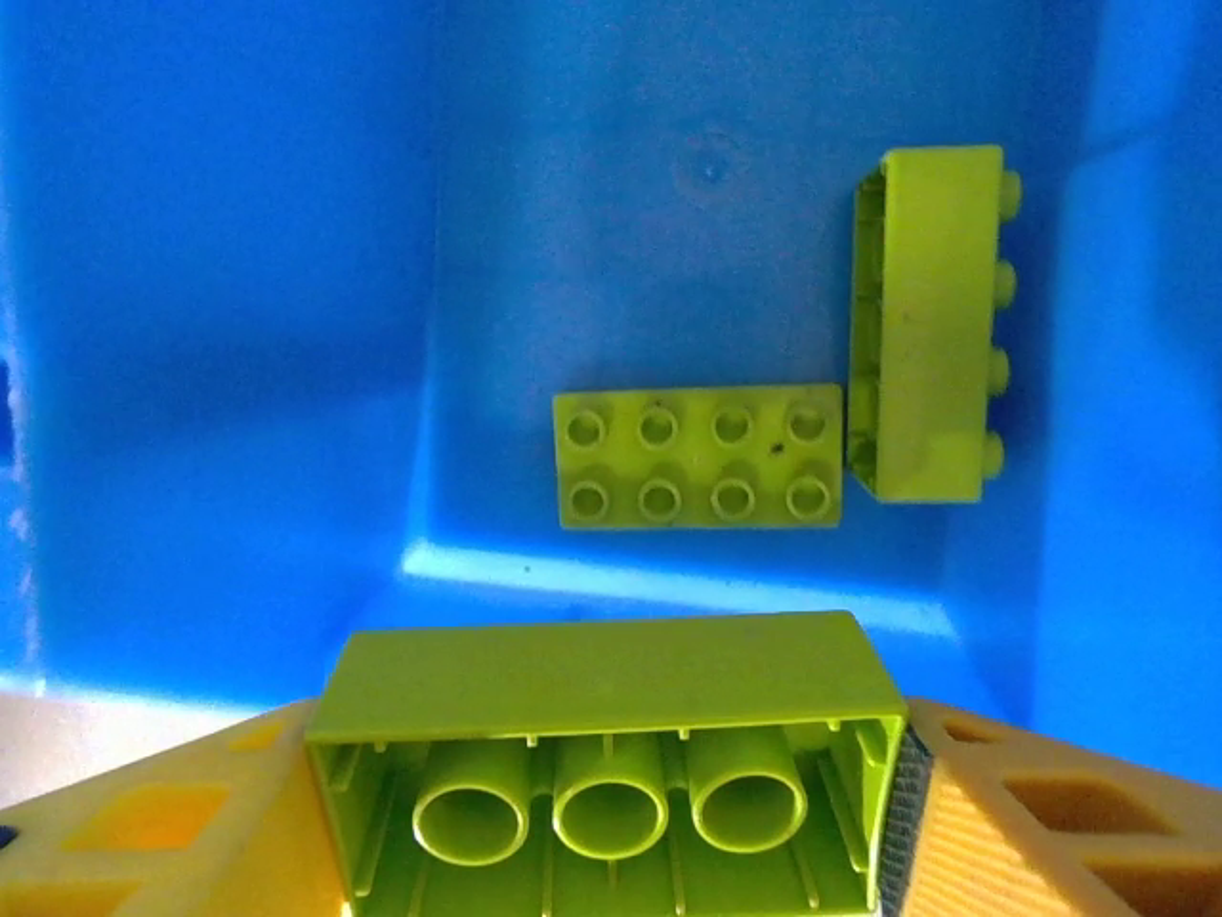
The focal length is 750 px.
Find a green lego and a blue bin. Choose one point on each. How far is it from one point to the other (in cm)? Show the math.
Green lego: at (646, 768), depth ≈ 8.3 cm
Blue bin: at (319, 239), depth ≈ 12.8 cm
Offset in the image plane ≈ 9.0 cm
Depth offset = 12.8 − 8.3 = 4.5 cm
Distance = √(offset in the image plane² + depth offset²) = √(9.0² + 4.5²) = 10.1 cm
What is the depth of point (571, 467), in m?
0.17
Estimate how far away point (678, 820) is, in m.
0.09
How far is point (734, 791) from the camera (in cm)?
9.0
